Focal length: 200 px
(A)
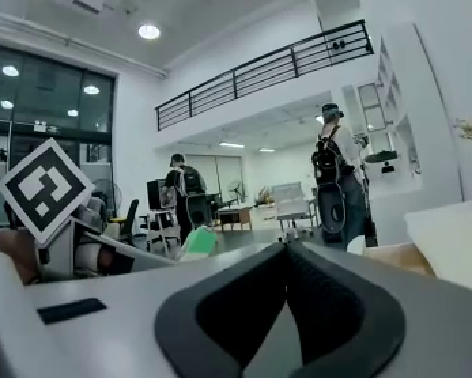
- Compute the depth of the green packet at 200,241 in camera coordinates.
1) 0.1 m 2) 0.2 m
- 2
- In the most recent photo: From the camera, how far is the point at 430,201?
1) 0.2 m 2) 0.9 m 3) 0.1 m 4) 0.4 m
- 2
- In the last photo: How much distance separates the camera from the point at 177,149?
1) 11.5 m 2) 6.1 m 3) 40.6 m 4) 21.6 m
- 2
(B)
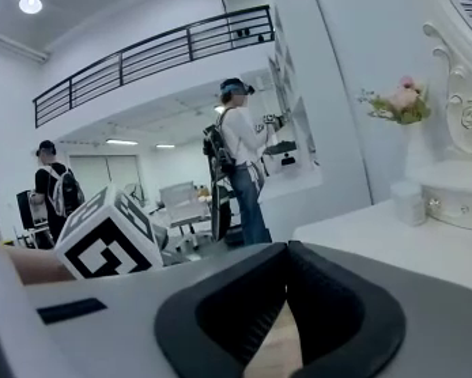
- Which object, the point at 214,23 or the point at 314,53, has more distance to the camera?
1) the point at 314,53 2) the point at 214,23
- 2
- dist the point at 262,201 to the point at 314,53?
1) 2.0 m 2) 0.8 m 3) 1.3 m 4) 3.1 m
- 2
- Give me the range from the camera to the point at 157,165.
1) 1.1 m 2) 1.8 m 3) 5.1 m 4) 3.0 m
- 3
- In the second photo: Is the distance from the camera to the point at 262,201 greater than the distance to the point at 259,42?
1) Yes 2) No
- 2
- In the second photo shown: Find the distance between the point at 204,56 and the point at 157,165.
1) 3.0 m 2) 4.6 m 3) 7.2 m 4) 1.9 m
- 1
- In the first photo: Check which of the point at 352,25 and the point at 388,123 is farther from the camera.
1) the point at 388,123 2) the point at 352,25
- 2
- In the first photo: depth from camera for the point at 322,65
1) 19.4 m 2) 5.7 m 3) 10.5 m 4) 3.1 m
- 4
